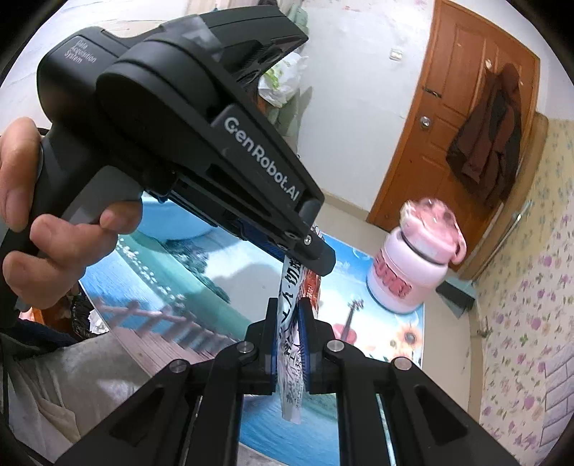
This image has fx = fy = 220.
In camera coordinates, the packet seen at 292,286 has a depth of 11.2 cm.
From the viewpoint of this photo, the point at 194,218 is 28.1 cm away.
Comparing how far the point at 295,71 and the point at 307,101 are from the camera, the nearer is the point at 295,71.
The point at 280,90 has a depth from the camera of 101.5 cm.
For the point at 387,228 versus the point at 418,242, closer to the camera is the point at 418,242.
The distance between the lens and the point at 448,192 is 119.6 cm.
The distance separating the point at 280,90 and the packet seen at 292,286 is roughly 127.8 cm.
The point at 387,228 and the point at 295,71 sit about 128.8 cm from each other.
